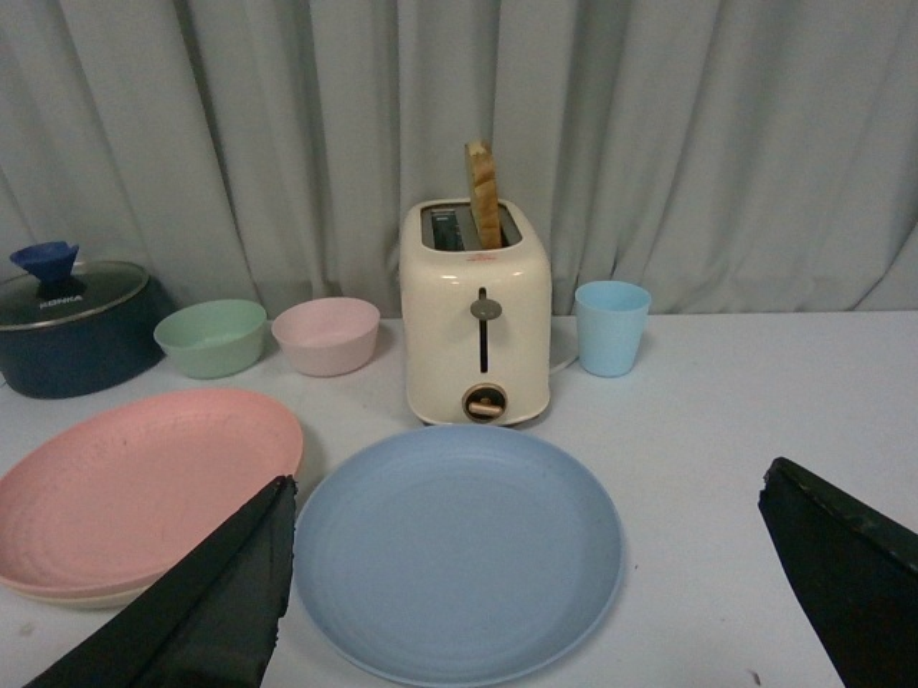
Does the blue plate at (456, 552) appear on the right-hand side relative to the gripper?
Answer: no
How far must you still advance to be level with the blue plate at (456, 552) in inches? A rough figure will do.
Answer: roughly 8 inches
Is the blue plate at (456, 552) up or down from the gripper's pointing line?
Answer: down
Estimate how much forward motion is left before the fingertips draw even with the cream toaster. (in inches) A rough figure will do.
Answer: roughly 13 inches
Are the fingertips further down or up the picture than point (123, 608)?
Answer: up
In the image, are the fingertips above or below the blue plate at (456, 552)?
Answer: above
